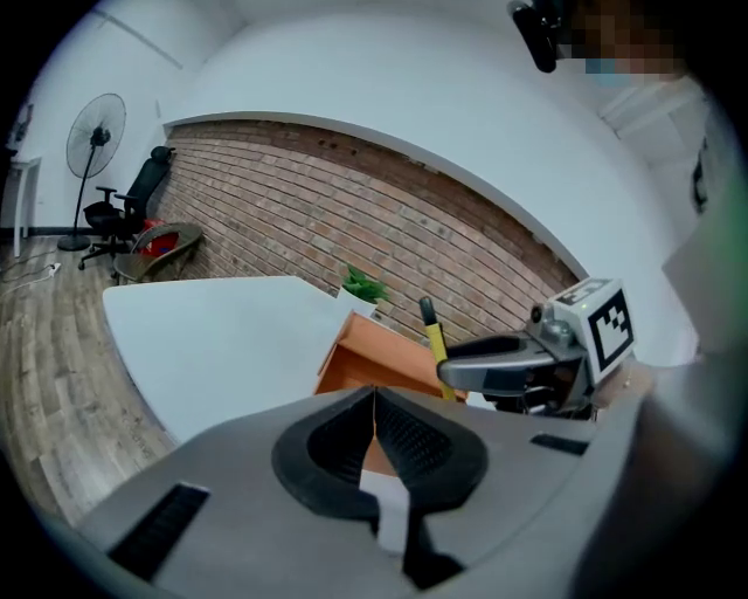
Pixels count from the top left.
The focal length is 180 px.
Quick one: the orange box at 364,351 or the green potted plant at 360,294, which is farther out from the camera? green potted plant
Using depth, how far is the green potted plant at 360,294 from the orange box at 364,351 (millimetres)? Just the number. 188
